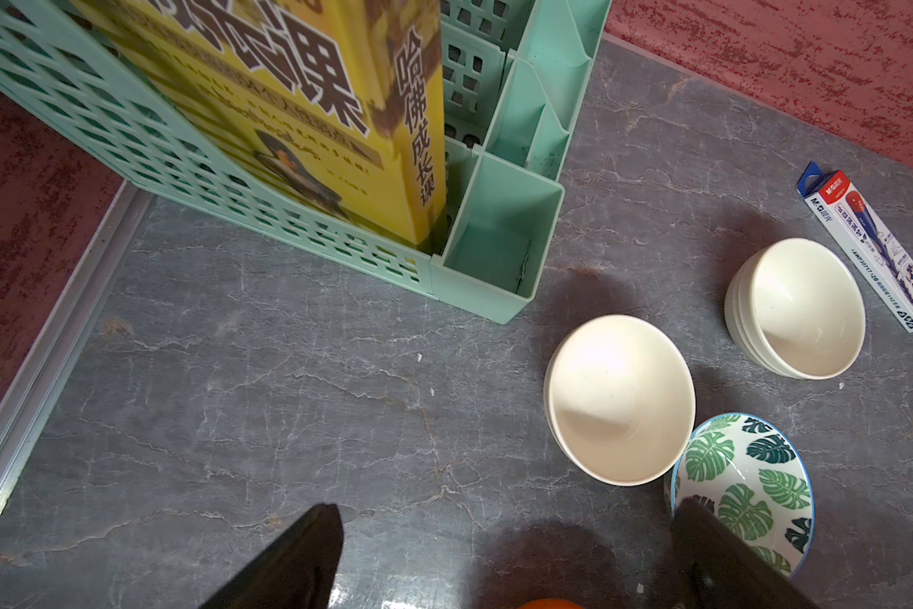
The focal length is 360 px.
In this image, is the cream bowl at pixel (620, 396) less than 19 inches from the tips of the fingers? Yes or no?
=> Yes.
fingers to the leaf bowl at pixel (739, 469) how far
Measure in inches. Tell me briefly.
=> approx 12.4 inches
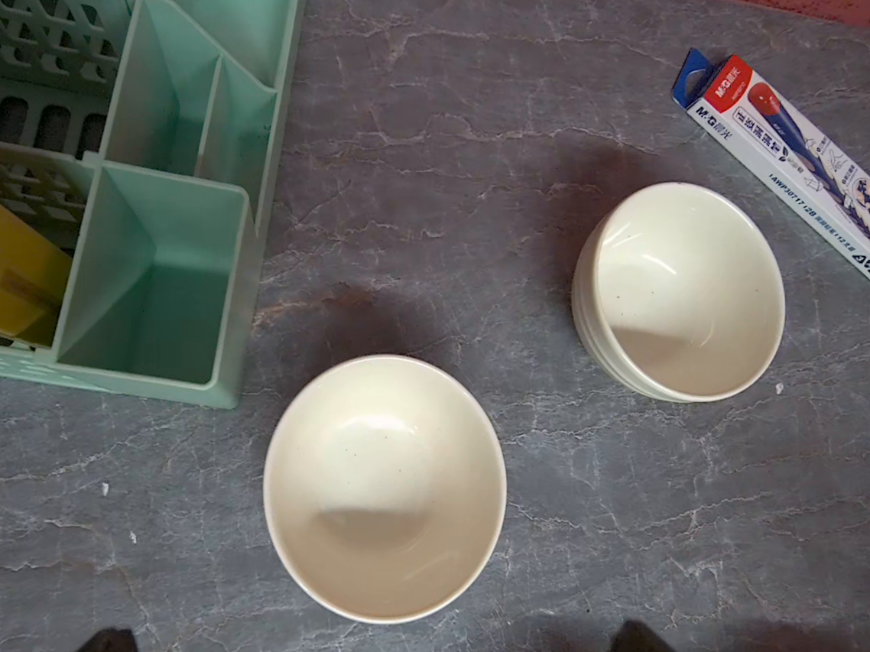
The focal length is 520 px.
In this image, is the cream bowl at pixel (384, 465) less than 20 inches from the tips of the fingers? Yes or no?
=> Yes.
